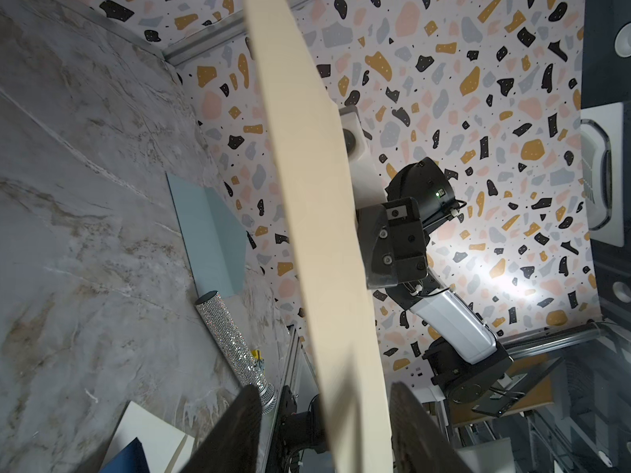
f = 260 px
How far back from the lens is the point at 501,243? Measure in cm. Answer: around 76.7 centimeters
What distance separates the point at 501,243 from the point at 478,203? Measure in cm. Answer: around 14.1 centimeters
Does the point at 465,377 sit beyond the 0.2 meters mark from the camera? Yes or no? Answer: yes
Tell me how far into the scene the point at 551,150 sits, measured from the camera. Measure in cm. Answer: around 70.3 centimeters
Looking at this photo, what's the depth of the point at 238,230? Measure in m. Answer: around 0.651 meters
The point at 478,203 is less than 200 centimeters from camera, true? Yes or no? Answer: yes
